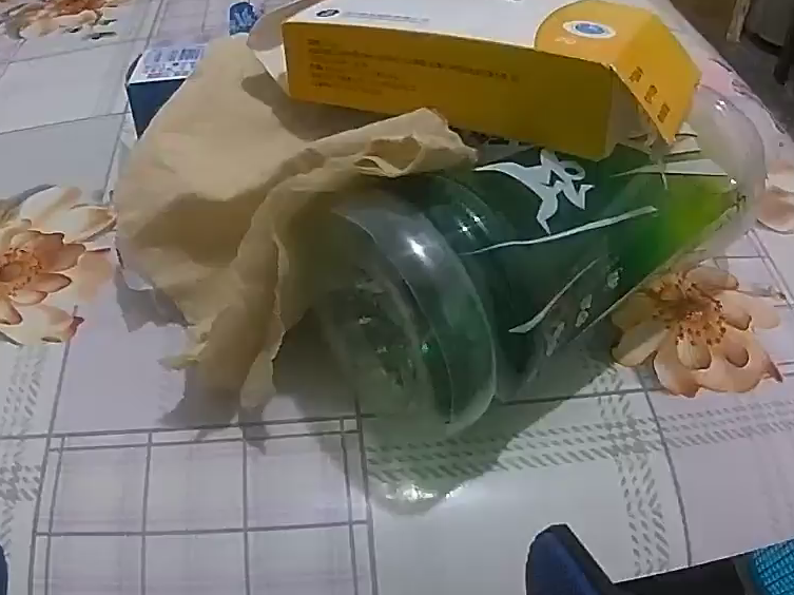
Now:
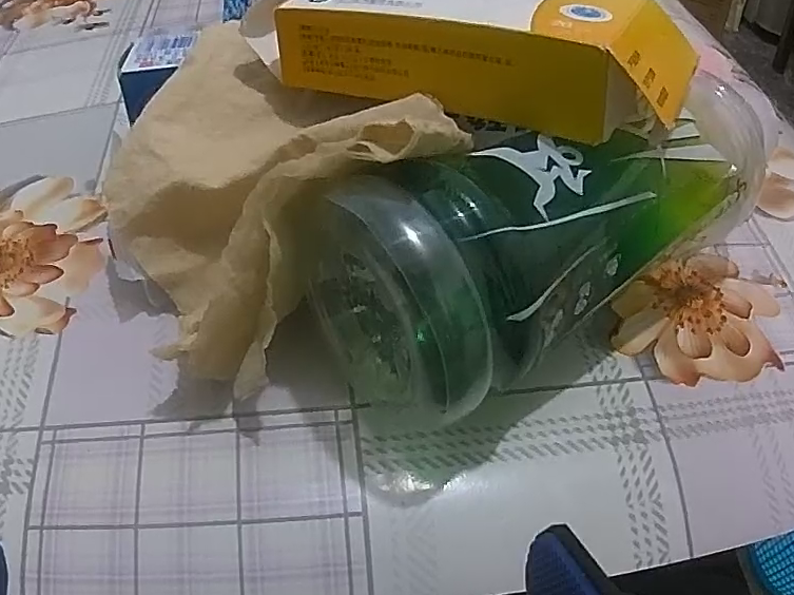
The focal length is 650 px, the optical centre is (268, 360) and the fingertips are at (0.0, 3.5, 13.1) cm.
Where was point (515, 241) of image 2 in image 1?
[518, 254]
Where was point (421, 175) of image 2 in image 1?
[427, 190]
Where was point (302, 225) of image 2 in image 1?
[309, 237]
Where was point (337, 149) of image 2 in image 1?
[345, 163]
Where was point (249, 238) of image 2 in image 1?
[258, 250]
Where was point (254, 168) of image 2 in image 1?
[263, 181]
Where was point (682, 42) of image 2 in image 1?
[684, 57]
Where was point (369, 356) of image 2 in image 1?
[375, 367]
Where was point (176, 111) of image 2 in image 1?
[185, 123]
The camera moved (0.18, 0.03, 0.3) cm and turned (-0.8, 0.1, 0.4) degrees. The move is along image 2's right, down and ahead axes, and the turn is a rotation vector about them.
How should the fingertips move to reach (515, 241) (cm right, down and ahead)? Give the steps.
Match in image 1: (518, 254)
Lens distortion: too large to triangulate
Depth by eye ~ 14.5 cm
Right of the camera ~ 5.9 cm
Down from the camera ~ -2.8 cm
From the fingertips = (right, down, depth) - fingertips = (5.9, -2.8, 14.5) - (0.0, 3.5, 13.1) = (5.9, -6.3, 1.4) cm
If I closed now, would that point be between the fingertips? no
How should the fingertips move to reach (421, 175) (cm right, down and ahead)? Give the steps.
Match in image 1: (427, 190)
Lens distortion: small
Without the rotation = (427, 190) rotated by (0.8, -0.1, -0.4) degrees = (425, 179)
Shift in x = 425 - 421 = 4 px, too small to triangulate
Depth by eye ~ 15.1 cm
Right of the camera ~ 3.7 cm
Down from the camera ~ -4.5 cm
From the fingertips = (right, down, depth) - fingertips = (3.7, -4.5, 15.1) - (0.0, 3.5, 13.1) = (3.7, -8.0, 2.0) cm
If I closed now, would that point be between the fingertips? no
